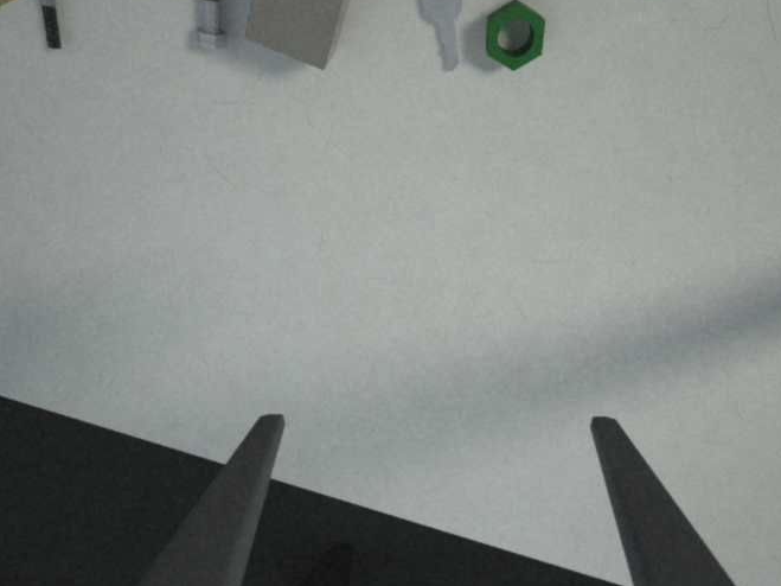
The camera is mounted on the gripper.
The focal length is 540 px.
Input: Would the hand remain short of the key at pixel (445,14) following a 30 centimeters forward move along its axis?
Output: no
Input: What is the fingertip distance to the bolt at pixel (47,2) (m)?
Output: around 0.269 meters
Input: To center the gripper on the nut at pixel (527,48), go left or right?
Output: right
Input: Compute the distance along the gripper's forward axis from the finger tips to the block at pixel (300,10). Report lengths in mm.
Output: around 160 millimeters
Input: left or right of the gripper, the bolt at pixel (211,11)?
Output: left
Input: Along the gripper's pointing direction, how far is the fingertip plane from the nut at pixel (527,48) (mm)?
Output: around 188 millimeters
